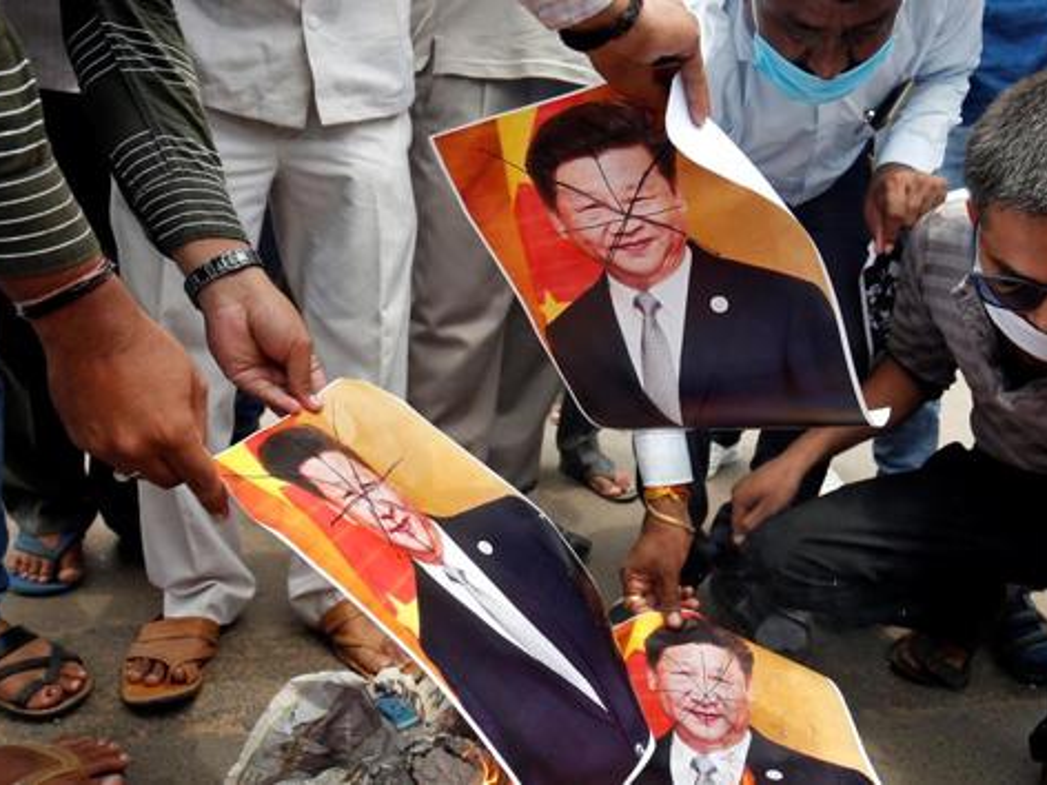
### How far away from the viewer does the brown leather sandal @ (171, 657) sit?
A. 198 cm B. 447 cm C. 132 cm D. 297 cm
A.

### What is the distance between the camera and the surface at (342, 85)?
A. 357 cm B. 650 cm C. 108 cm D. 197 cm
D.

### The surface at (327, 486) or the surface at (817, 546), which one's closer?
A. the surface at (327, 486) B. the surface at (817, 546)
A.

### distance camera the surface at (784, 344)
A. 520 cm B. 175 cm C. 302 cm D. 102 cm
B.

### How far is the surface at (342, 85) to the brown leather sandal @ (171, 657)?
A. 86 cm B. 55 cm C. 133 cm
B.

